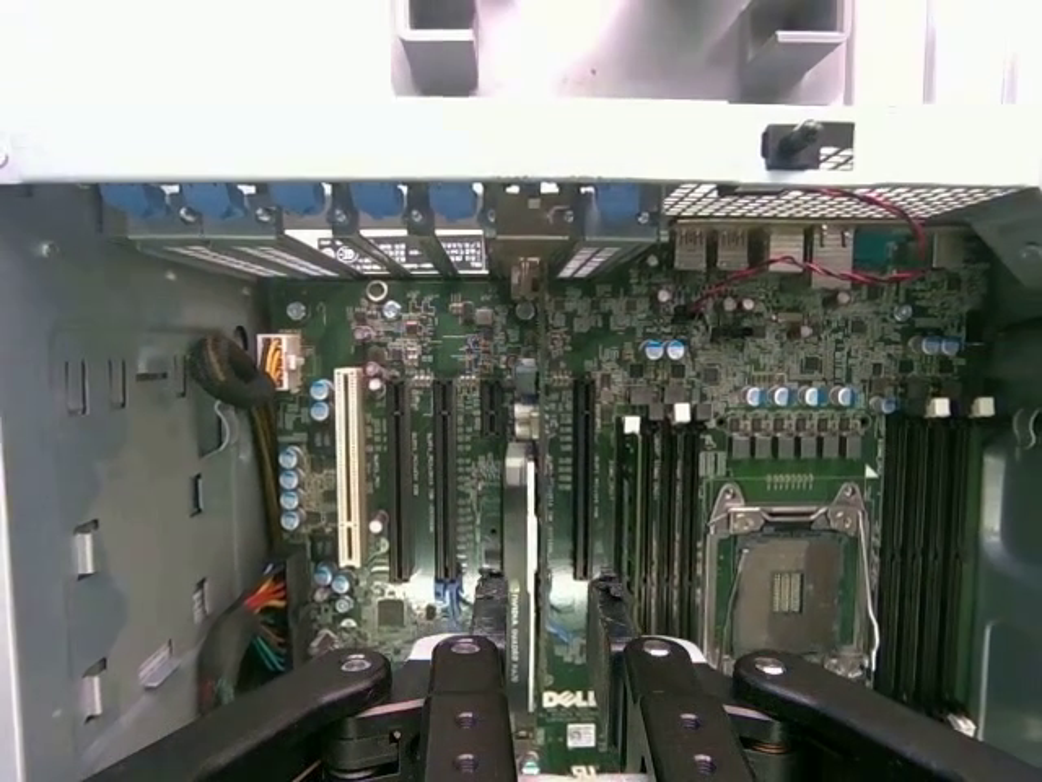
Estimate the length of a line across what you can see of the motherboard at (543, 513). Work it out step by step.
True size ≈ 26.8 cm
Edge pixels: (303, 543), (888, 472)
Apparent size = √((888 − 303)² + (543 − 472)²) = 589 px
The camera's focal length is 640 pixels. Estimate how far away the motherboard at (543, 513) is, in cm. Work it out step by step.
Distance from the camera = focal length × true size / apparent size = 640 × 26.8 / 589 = 29.1 cm
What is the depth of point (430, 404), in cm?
28.5
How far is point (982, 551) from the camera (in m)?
0.295
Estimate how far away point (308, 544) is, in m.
0.285
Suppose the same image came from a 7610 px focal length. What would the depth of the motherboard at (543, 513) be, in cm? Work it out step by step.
Distance from the camera = focal length × true size / apparent size = 7610 × 26.8 / 589 = 346.3 cm
